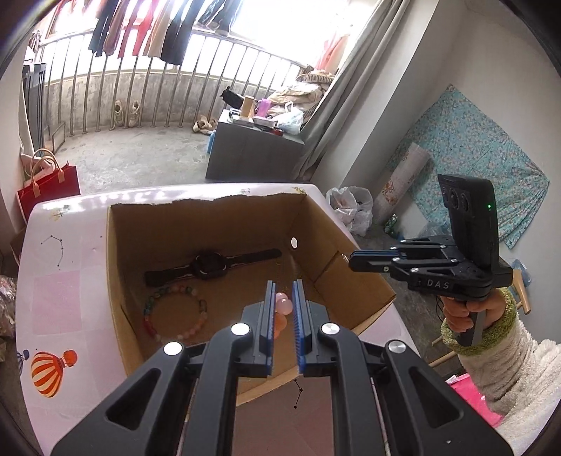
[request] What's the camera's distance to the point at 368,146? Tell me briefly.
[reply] Roughly 138.5 cm.
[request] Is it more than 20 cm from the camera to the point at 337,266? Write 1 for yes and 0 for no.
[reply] 1
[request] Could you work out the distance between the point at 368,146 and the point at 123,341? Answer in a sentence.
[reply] I get 165.4 cm.
